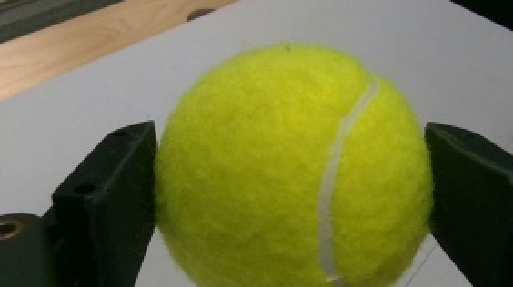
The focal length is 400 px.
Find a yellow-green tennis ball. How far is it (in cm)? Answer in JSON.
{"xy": [293, 177], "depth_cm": 8.0}
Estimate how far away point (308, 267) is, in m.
0.084
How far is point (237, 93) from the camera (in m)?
0.086
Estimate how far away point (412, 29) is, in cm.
43.7
